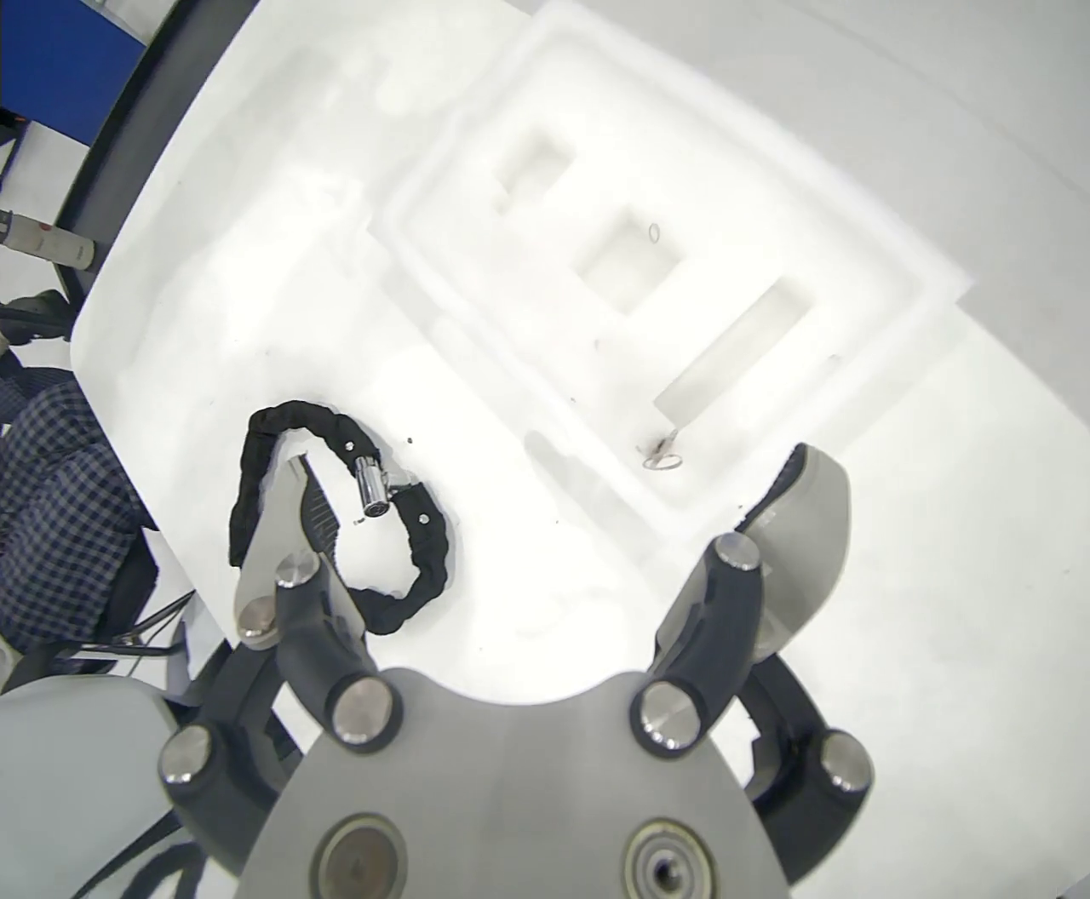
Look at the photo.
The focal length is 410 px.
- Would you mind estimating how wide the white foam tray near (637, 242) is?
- About 0.208 m across.
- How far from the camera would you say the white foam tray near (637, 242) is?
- 0.242 m.
